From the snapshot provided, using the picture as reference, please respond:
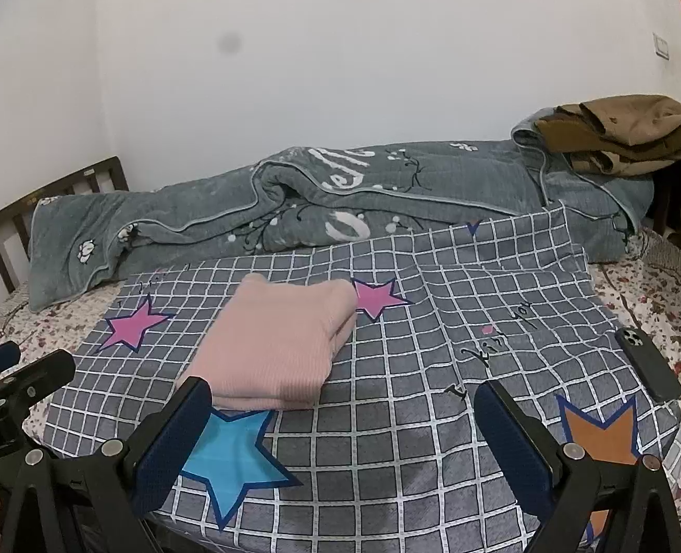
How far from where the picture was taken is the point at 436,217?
2.100 ft

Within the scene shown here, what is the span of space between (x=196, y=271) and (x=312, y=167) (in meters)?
0.364

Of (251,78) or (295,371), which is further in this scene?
(251,78)

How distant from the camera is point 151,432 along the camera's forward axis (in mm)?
69

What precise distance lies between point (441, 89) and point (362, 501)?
1.019 metres

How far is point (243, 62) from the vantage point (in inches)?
34.52

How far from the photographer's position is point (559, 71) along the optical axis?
70.0 cm

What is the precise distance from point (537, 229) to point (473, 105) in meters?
0.515

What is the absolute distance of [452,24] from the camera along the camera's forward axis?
71.7cm

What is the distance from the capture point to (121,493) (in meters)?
0.046

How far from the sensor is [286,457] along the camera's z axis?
0.969 ft

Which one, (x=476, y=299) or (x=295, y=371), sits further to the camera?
(x=476, y=299)

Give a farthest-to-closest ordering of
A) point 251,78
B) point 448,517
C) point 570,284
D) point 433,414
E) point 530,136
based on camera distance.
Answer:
point 251,78
point 530,136
point 570,284
point 433,414
point 448,517

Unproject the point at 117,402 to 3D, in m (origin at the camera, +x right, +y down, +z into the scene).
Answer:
(-0.333, 0.183, 0.365)

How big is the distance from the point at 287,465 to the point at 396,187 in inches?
22.88

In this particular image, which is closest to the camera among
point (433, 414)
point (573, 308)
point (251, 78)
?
point (433, 414)

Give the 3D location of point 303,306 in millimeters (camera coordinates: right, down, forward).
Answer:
(-52, 42, 445)

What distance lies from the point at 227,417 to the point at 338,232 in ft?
1.466

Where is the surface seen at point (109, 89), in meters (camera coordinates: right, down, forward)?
(-0.973, -0.802, 0.917)

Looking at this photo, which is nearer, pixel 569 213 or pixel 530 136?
pixel 569 213

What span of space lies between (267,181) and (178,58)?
75.3 centimetres

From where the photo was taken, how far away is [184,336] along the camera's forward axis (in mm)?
499

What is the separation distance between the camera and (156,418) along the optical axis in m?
0.075
